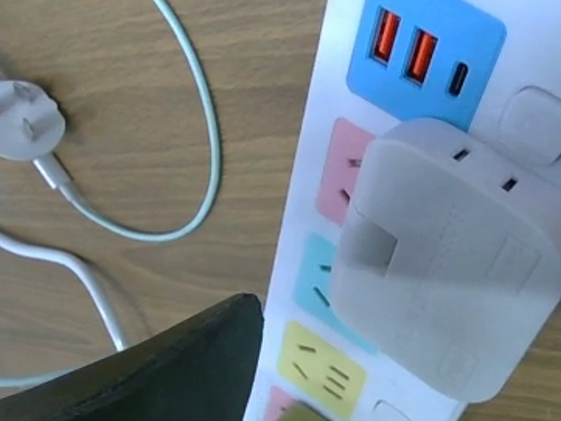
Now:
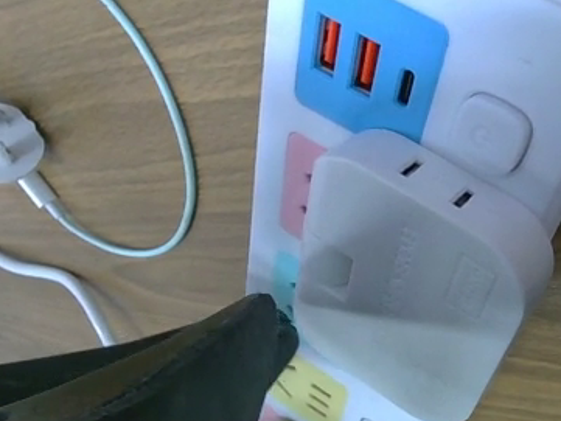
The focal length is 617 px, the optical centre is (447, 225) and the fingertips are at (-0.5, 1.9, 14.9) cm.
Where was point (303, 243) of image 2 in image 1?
[346, 224]
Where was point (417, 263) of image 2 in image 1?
[462, 243]
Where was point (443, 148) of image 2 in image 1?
[490, 137]
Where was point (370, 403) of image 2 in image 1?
[390, 384]
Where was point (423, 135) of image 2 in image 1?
[471, 125]
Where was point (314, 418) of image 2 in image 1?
[329, 401]
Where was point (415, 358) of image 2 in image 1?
[449, 335]
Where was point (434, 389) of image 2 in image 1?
[465, 364]
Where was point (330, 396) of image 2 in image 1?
[348, 379]
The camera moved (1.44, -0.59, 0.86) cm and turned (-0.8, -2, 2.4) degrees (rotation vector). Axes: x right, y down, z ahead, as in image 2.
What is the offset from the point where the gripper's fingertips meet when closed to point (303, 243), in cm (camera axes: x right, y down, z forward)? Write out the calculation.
Match in image 1: (346, 224)
Lens distortion: small
Without the rotation = (346, 224) rotated by (0.8, 2, -2.4) degrees = (368, 219)
Shift in x = 368 − 303 = 65 px
Pixels from centre = 368 − 447 = -79 px
Depth = (focal length × move right − pixels from centre × move ahead) ÷ shift = (617 × 1.44 − (-79) × 0.86) ÷ 65 = (888.48 − (-67.94)) ÷ 65 = 956.42 ÷ 65 = 14.7 cm
Right of the camera = (x − centre x) × depth ÷ focal length = (303 − 447) × 14.7 ÷ 617 = -3.4 cm
Down from the camera = (y − centre y) × depth ÷ focal length = (243 − 225) × 14.7 ÷ 617 = 0.4 cm
Offset = (right, down, depth) − fingertips = (-3.4, 0.4, 14.7) − (-0.5, 1.9, 14.9) = (-2.9, -1.5, -0.2) cm
Between the fingers? maybe
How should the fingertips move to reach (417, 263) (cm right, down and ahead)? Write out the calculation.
Match in image 1: (462, 243)
Lens distortion: small
Without the rotation = (462, 243) rotated by (0.8, 2, -2.4) degrees = (484, 233)
Shift in x = 484 − 417 = 67 px
Pixels from centre = 484 − 447 = 37 px
Depth = (focal length × move right − pixels from centre × move ahead) ÷ shift = (617 × 1.44 − 37 × 0.86) ÷ 67 = (888.48 − 31.82) ÷ 67 = 856.66 ÷ 67 = 12.8 cm
Right of the camera = (x − centre x) × depth ÷ focal length = (417 − 447) × 12.8 ÷ 617 = -0.6 cm
Down from the camera = (y − centre y) × depth ÷ focal length = (263 − 225) × 12.8 ÷ 617 = 0.8 cm
Offset = (right, down, depth) − fingertips = (-0.6, 0.8, 12.8) − (-0.5, 1.9, 14.9) = (-0.1, -1.1, -2.1) cm
Between the fingers? no
